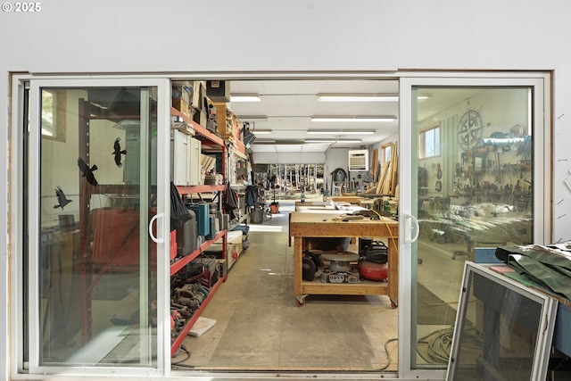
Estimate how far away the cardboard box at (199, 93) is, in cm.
300.0
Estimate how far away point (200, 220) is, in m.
3.109
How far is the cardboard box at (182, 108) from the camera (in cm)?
252.6
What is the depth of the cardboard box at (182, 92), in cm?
256.8
